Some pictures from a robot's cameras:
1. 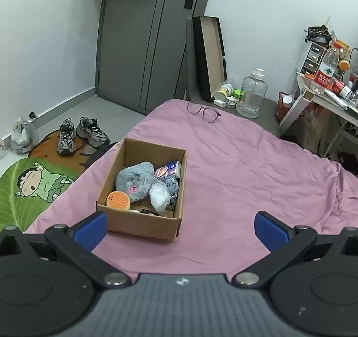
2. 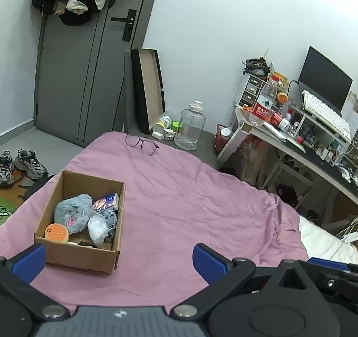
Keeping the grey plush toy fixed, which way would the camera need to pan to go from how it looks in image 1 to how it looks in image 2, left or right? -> right
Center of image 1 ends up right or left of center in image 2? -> left
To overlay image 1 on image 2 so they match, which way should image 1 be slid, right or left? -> left
